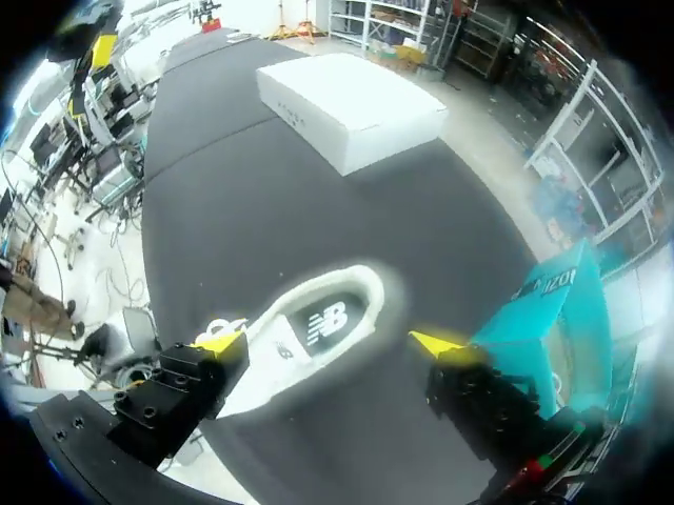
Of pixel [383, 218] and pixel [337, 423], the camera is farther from pixel [383, 218].
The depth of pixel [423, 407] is 24.3 cm.
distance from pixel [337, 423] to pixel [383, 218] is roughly 31.6 cm
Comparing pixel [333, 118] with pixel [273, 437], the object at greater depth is pixel [333, 118].
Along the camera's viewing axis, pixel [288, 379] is 17.4 cm out.
